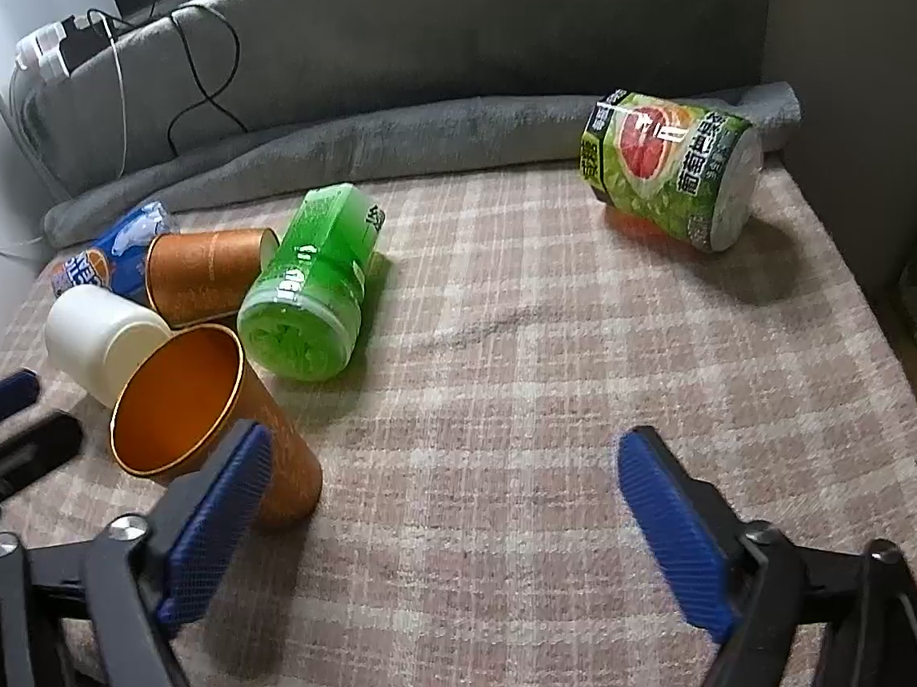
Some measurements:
Query: Suppose the jar gets bumped leftward in the photo. Does that move it toward the centre?
Result: No.
Query: Splitting the image down the middle, would the right piece hold more or less of the jar than the left piece?
Result: Less.
